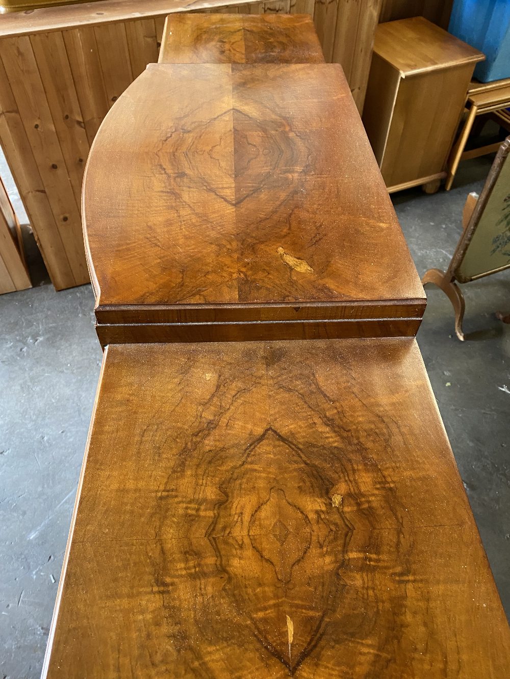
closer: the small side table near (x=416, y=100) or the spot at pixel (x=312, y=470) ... the spot at pixel (x=312, y=470)
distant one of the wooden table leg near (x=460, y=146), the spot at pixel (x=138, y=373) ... the wooden table leg near (x=460, y=146)
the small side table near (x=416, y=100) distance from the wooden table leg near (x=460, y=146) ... 1 foot
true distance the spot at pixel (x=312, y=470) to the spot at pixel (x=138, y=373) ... 1 foot
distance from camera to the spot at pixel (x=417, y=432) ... 4 feet
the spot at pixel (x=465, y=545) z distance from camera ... 4 feet
